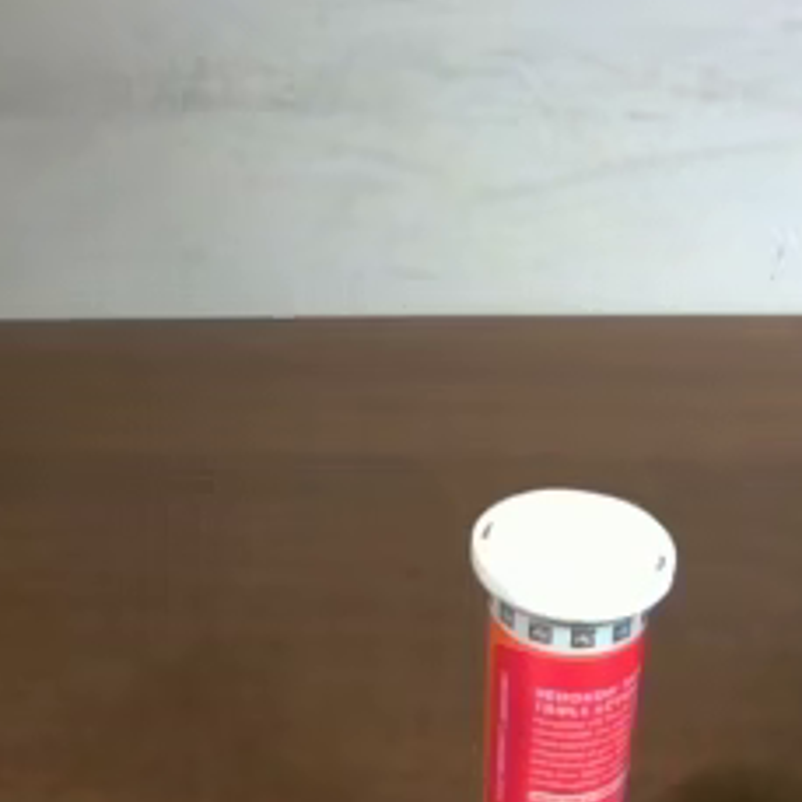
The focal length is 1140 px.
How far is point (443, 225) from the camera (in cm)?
60.1
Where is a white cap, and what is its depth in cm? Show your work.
Location: (569, 548)
Endpoints: (474, 556), (674, 556)
Apparent span = 674 - 474 = 200 px
Actual span ≈ 3.2 cm
Distance = focal length * actual span / apparent span = 1140 * 3.2 / 200 = 18.2 cm
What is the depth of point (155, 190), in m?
0.61
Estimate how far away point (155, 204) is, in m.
0.61
